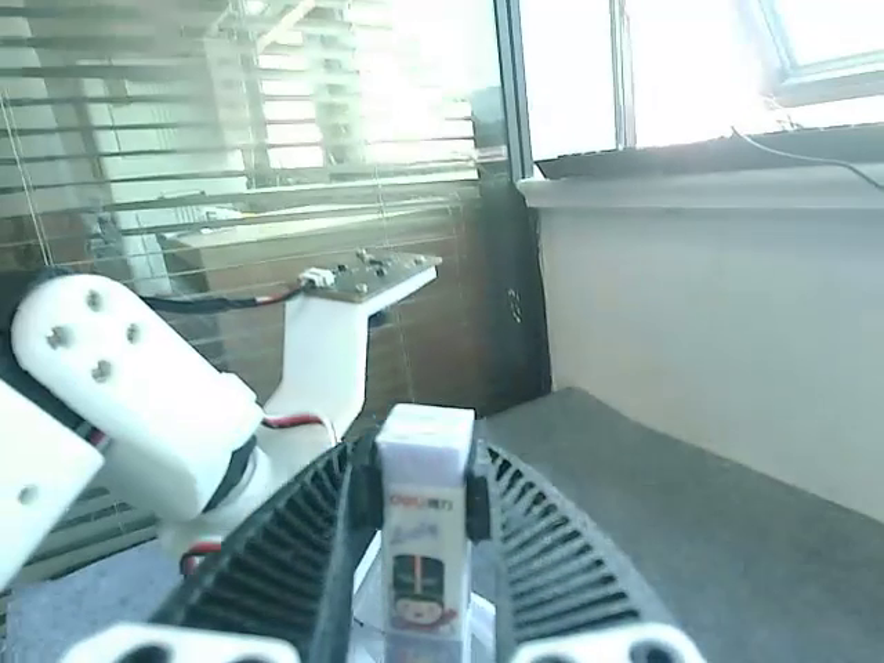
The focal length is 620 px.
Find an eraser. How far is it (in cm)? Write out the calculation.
Pixel: (421, 540)
Edge pixels: (383, 533), (467, 534)
Size in the image = √((467 − 383)² + (534 − 533)²) = 84 px
Real size ≈ 1.6 cm
Depth = focal length × real size / size in the image = 620 × 1.6 / 84 = 11.8 cm
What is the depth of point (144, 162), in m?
0.603
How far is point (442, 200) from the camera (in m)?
0.748
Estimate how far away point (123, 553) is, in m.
0.585
